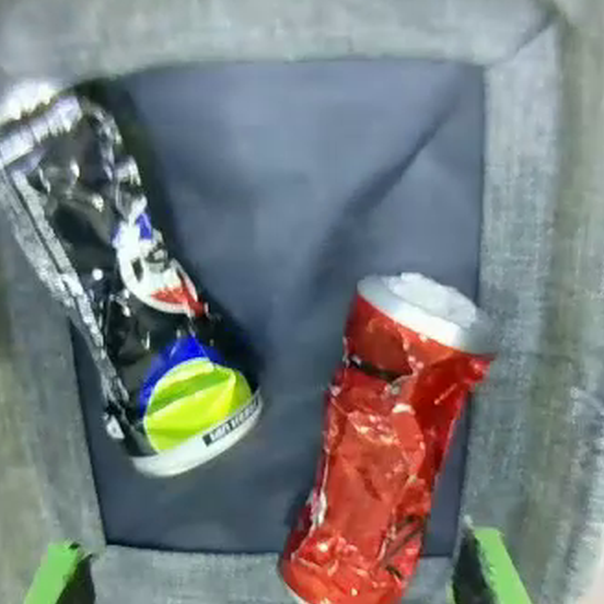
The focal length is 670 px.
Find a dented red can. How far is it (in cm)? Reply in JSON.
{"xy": [383, 453], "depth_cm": 21.0}
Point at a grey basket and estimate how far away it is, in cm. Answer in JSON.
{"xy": [571, 271], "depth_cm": 20.3}
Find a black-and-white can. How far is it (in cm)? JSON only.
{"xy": [127, 326], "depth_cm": 22.3}
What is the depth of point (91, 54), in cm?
21.4
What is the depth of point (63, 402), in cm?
27.3
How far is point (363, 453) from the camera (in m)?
0.213
